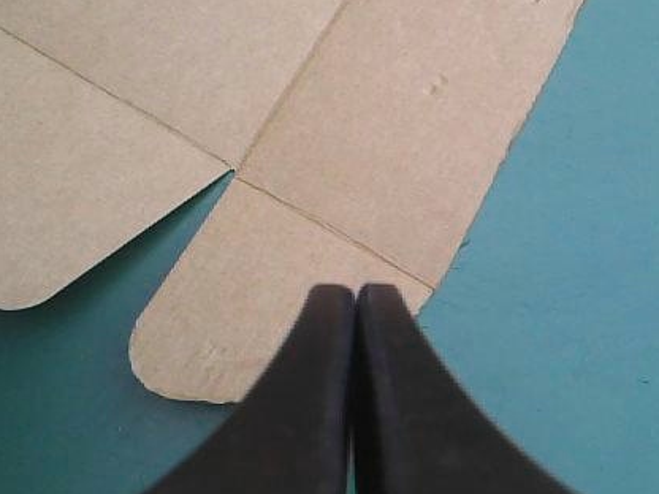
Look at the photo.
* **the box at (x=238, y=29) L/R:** left
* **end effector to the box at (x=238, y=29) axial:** 0.236 m
